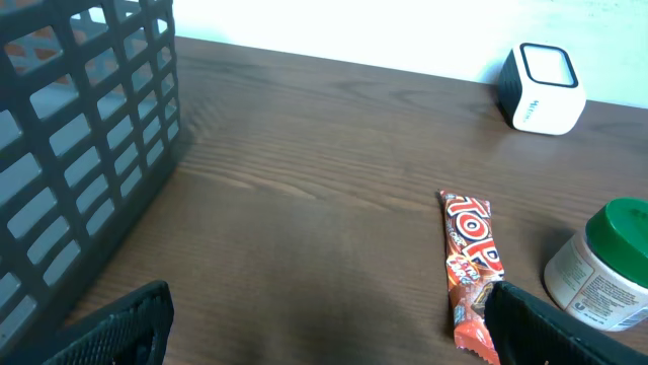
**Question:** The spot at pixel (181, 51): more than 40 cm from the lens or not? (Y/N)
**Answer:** Y

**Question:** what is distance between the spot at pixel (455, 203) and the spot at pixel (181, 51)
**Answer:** 49.2 cm

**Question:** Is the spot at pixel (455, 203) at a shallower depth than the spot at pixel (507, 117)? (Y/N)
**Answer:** Y

